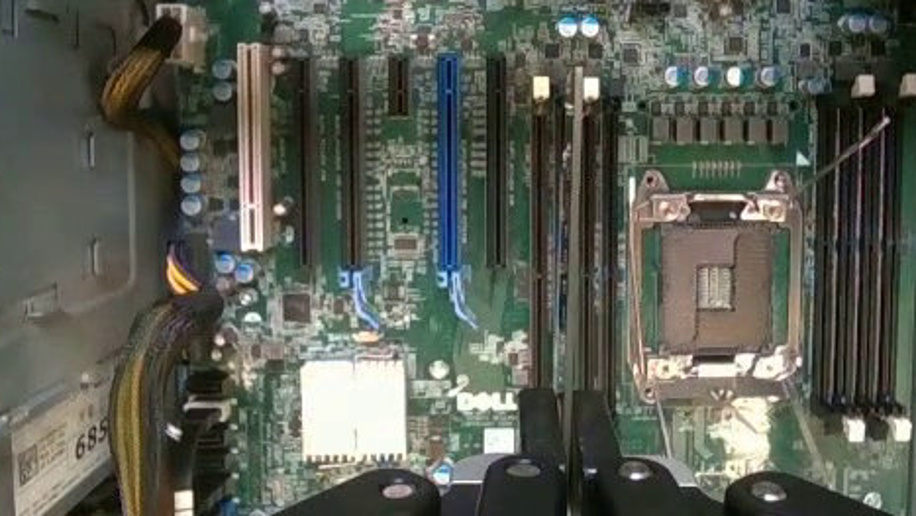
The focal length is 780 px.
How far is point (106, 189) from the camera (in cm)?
28.3
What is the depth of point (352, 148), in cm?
32.4
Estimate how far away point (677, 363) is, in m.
0.338
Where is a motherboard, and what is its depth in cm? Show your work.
Position in the image: (618, 171)
Opposite edges: (181, 216), (915, 208)
Size in pixels = √((915 − 181)² + (216 − 208)²) = 734 px
Actual size ≈ 32.0 cm
Distance = focal length × actual size ÷ size in pixels = 780 × 32.0 ÷ 734 = 34.0 cm
